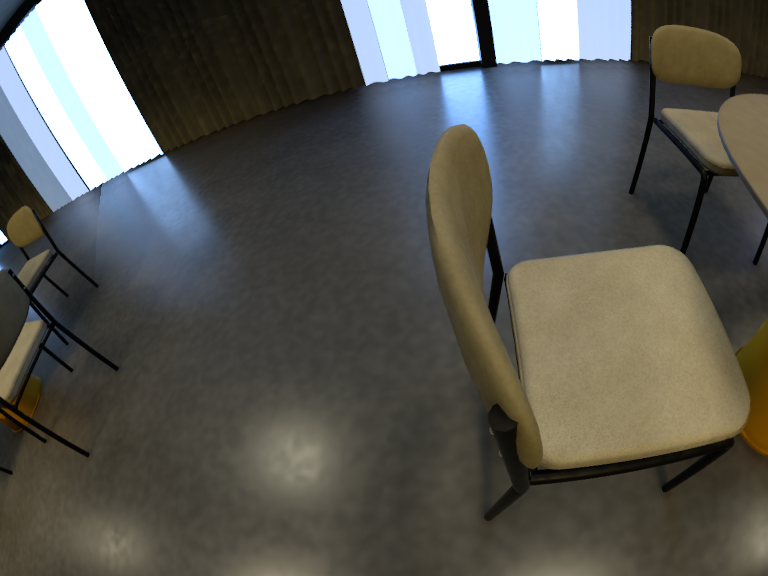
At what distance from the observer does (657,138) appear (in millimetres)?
1692

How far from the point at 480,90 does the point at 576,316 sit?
8.479 ft

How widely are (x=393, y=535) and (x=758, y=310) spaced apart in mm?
1519

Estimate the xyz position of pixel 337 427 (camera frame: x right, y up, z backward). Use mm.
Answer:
(-145, -434, -1084)

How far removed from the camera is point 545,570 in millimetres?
665

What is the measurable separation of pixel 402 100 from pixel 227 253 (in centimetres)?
188.5

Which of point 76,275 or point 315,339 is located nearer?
point 315,339

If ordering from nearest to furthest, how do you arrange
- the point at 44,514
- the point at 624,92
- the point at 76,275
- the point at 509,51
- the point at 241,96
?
the point at 44,514, the point at 624,92, the point at 76,275, the point at 509,51, the point at 241,96

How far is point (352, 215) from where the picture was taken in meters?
1.792

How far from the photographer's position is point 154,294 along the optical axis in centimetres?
181.5

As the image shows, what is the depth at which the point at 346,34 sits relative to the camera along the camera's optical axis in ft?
9.271

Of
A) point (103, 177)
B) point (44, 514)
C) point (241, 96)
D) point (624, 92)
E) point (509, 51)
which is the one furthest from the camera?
point (103, 177)

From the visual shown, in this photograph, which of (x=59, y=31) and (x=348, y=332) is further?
(x=59, y=31)

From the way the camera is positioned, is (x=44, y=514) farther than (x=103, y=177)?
No

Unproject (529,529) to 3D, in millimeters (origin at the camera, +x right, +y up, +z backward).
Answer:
(373, -619, -751)

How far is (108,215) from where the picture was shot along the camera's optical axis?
3022 mm

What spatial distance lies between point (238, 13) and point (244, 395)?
3.348m

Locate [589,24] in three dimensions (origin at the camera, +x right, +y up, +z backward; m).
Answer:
(1.919, 2.461, -2.434)

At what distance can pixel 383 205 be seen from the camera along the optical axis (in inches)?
70.30

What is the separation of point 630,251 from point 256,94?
367.3cm

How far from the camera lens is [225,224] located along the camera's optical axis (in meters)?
2.082

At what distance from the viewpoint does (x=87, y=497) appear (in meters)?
1.035

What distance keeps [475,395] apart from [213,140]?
12.040 feet
